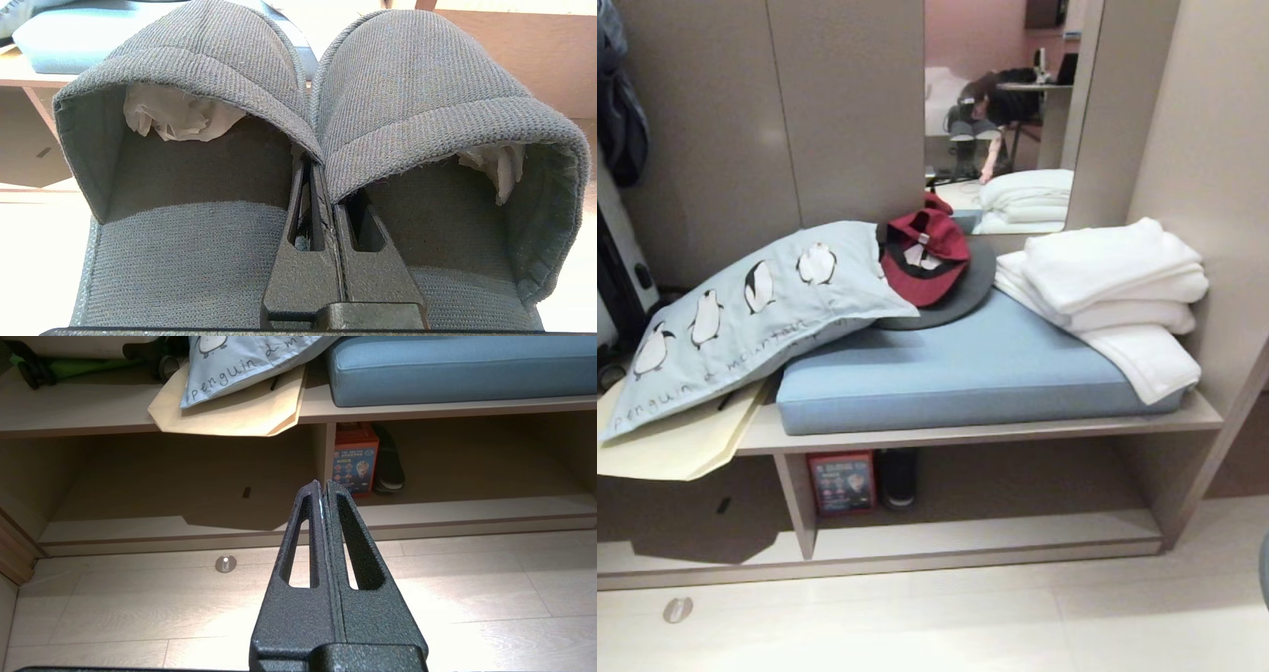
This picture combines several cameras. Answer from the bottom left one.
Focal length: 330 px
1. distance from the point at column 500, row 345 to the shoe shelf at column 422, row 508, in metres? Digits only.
0.43
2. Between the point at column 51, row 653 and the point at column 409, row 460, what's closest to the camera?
point at column 51, row 653
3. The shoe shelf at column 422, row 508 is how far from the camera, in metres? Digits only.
0.92
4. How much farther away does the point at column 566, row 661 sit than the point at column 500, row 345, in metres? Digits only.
0.11
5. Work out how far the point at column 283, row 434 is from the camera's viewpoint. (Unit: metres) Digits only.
1.15
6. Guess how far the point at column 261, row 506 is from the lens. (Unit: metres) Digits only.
0.94
